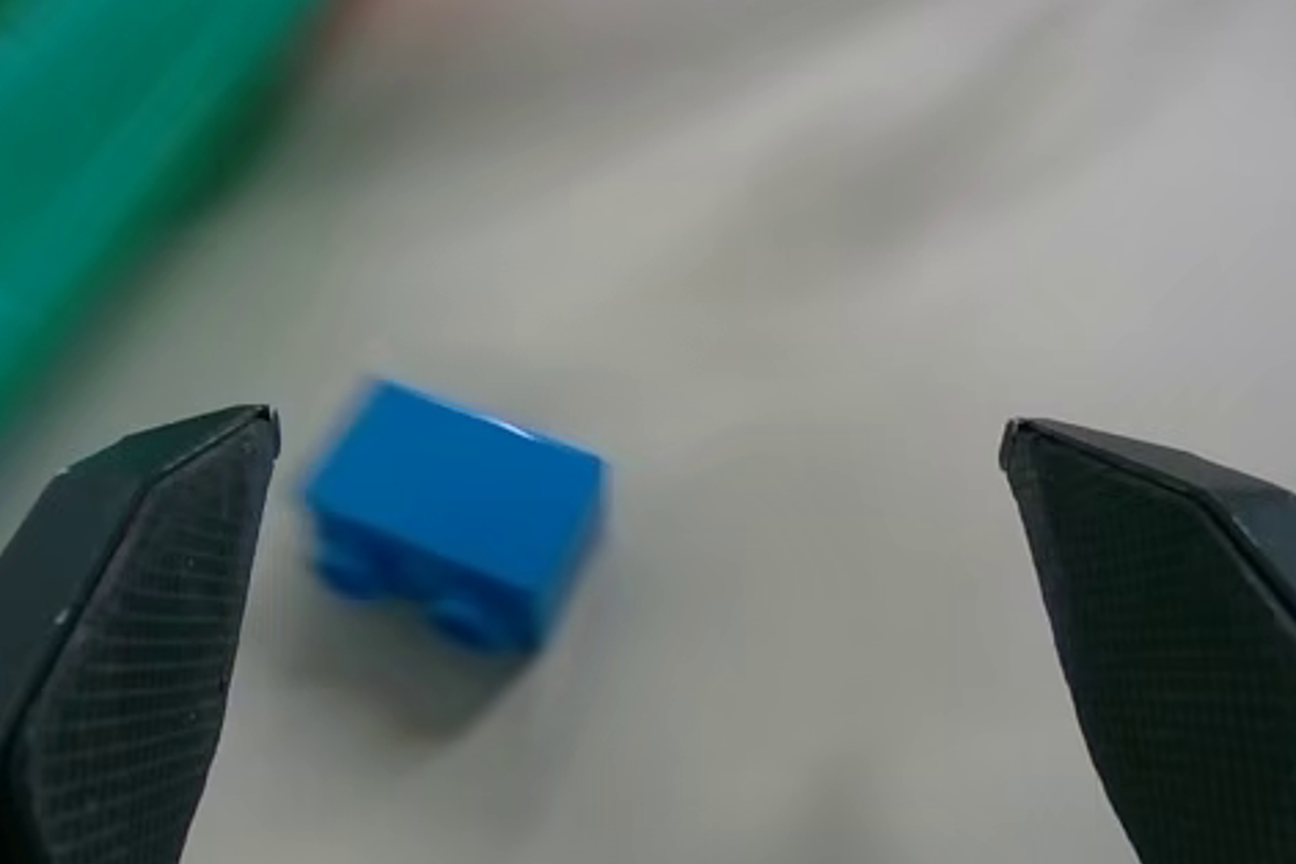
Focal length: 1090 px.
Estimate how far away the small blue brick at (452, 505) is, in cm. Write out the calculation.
Physical size ≈ 2.4 cm
Edge pixels: (411, 602), (489, 419)
Size in pixels = √((489 − 411)² + (602 − 419)²) = 199 px
Depth = focal length × physical size ÷ size in pixels = 1090 × 2.4 ÷ 199 = 13.1 cm
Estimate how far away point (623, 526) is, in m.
0.140
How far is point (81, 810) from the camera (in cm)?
6.2
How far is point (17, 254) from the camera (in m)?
0.146
